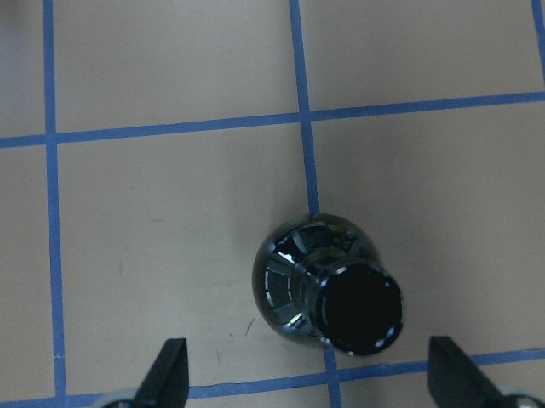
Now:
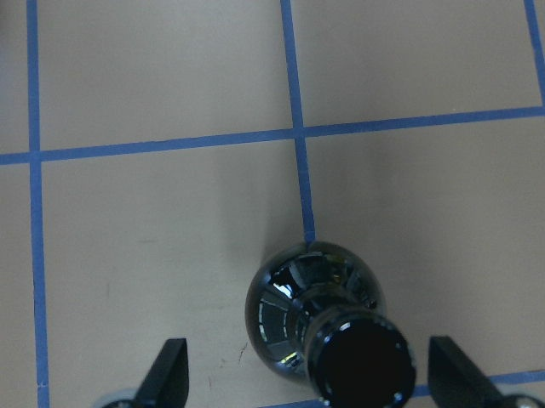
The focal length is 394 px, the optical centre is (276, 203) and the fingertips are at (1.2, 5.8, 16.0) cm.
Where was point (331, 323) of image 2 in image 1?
[328, 270]
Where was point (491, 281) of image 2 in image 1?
[492, 262]
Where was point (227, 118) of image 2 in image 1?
[235, 102]
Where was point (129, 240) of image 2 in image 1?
[141, 220]
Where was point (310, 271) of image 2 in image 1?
[312, 238]
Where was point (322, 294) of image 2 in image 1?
[323, 257]
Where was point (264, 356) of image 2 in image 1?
[271, 321]
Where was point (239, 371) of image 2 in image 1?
[246, 344]
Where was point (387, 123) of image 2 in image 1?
[391, 108]
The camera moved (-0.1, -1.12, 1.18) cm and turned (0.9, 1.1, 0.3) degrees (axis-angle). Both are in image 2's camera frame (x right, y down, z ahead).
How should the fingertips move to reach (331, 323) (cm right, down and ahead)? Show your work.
In image 1: (328, 270)
Lens distortion: small
Corrected for the turn = (328, 270) rotated by (-0.9, -1.1, -0.3) degrees = (321, 276)
Disparity in y = 276 − 323 = -47 px
Pixels from centre = 276 − 203 = 73 px
Depth = (focal length × move down − pixels from centre × move ahead) ÷ disparity = (394 × (-1.12) − 73 × 1.18) ÷ (-47) = (-441.28 − 86.14) ÷ (-47) = -527.42 ÷ (-47) = 11.2 cm
Right of the camera = (x − centre x) × depth ÷ focal length = (331 − 276) × 11.2 ÷ 394 = 1.6 cm
Down from the camera = (y − centre y) × depth ÷ focal length = (323 − 203) × 11.2 ÷ 394 = 3.4 cm
Offset = (right, down, depth) − fingertips = (1.6, 3.4, 11.2) − (1.2, 5.8, 16.0) = (0.4, -2.4, -4.8) cm
Would closing now pinch that exact spot? no
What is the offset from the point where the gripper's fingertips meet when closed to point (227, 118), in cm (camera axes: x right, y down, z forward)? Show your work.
In image 1: (235, 102)
Lens distortion: small
Corrected for the turn = (235, 102) rotated by (-0.9, -1.1, -0.3) degrees = (227, 109)
Disparity in y = 109 − 118 = -9 px, too small to triangulate
Estimated depth ≈ 36.5 cm
Right of the camera = (x − centre x) × depth ÷ focal length = (227 − 276) × 36.5 ÷ 394 = -4.5 cm
Down from the camera = (y − centre y) × depth ÷ focal length = (118 − 203) × 36.5 ÷ 394 = -7.9 cm
Offset = (right, down, depth) − fingertips = (-4.5, -7.9, 36.5) − (1.2, 5.8, 16.0) = (-5.7, -13.7, 20.5) cm
Would closing now pinch that exact spot? no
